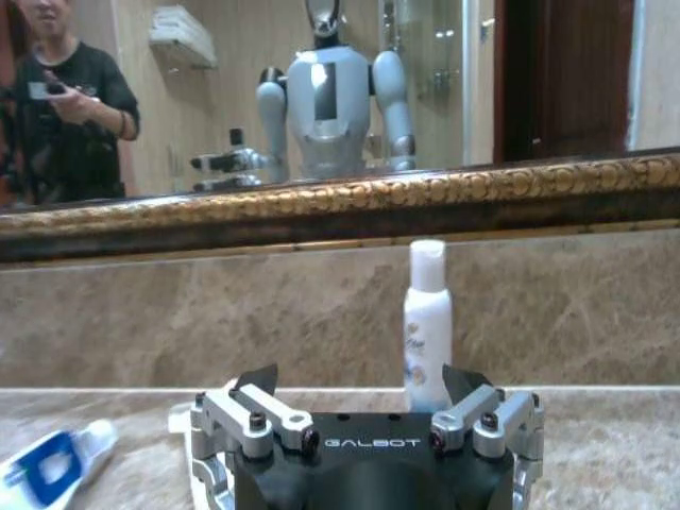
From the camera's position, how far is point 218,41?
101.82 inches

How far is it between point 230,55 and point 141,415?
2.613 metres

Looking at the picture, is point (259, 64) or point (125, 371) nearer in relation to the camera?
point (125, 371)

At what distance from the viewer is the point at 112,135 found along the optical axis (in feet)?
4.556

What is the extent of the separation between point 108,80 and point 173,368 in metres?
1.405

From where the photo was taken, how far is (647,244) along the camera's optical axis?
329 millimetres

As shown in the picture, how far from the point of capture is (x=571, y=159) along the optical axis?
12.97 inches

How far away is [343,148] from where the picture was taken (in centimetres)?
111.6

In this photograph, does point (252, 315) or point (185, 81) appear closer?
point (252, 315)

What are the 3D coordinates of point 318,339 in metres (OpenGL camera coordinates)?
(-0.027, -0.066, -0.393)

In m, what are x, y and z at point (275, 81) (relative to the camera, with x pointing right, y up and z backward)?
(-0.230, 0.466, -1.190)

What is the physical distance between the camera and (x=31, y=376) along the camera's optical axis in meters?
0.462

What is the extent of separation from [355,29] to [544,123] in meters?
1.689

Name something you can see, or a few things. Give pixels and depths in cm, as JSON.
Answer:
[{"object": "upright white bottle", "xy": [427, 324], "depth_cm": 27.3}]

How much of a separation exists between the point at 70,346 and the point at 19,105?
128.7 cm

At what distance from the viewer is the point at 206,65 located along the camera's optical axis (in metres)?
2.423

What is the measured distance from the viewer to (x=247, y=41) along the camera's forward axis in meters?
2.552

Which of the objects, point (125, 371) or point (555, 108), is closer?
point (125, 371)
